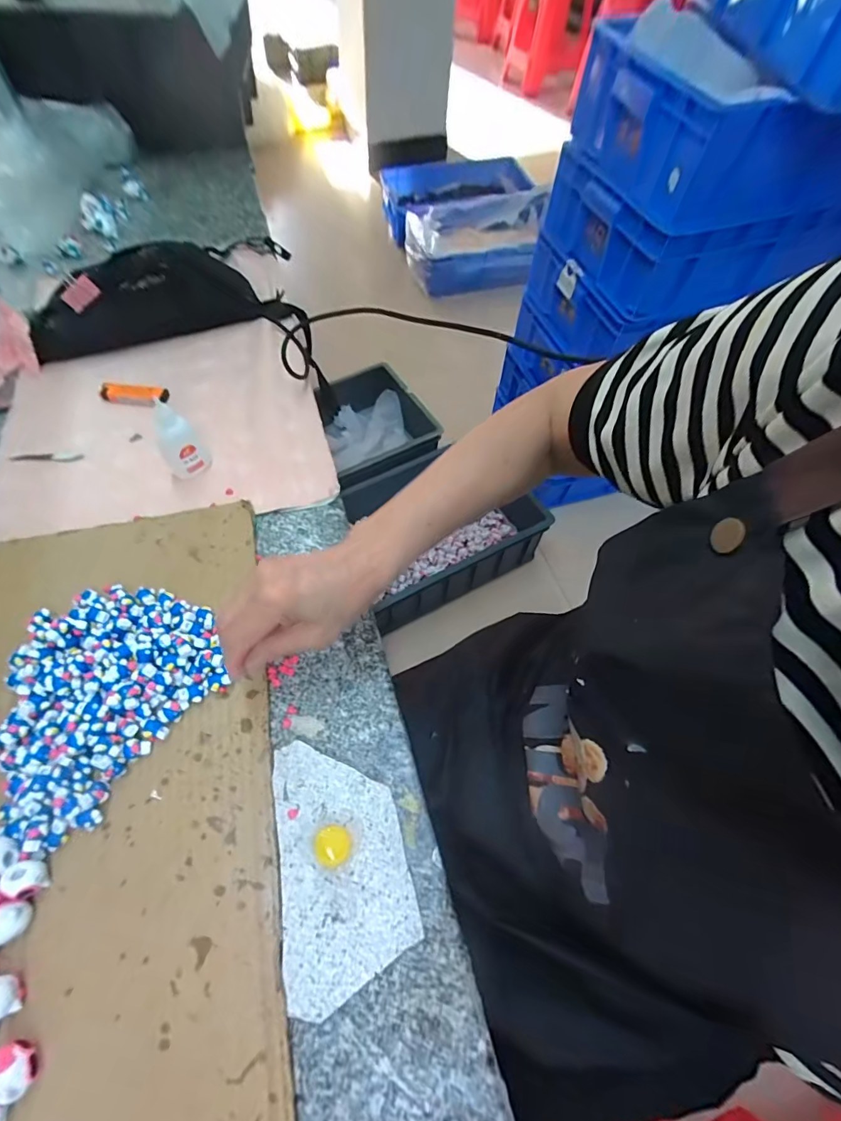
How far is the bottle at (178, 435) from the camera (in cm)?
46.1
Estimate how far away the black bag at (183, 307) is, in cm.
58.1
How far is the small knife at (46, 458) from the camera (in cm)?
50.8
